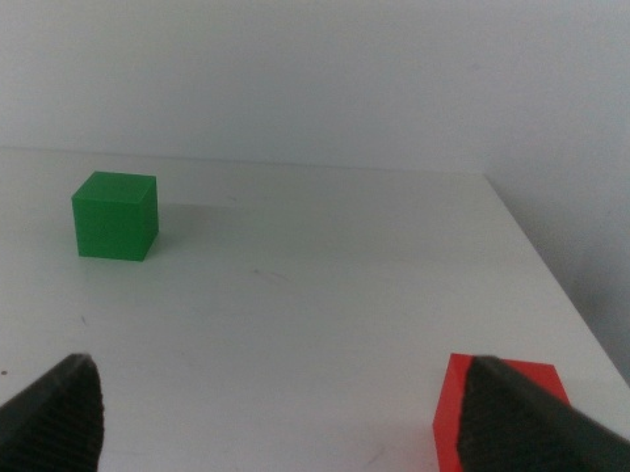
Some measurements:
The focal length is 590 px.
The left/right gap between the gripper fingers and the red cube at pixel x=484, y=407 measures 1.4 inches right.
